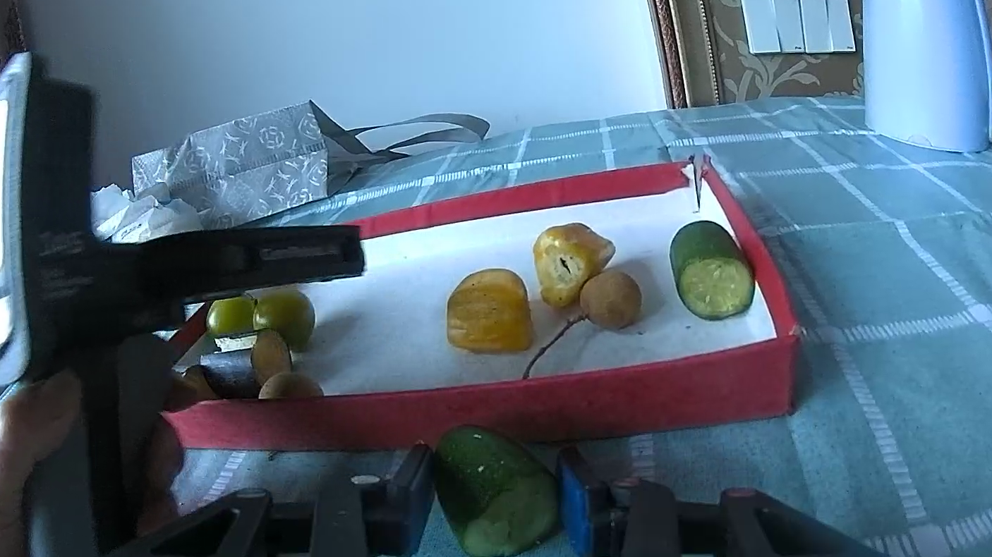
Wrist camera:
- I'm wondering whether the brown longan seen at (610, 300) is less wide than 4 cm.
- Yes.
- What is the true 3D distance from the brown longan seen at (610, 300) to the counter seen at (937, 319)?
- 16.1 cm.
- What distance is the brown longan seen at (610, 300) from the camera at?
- 22.3 cm.
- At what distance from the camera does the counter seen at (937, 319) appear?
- 17.8 cm.
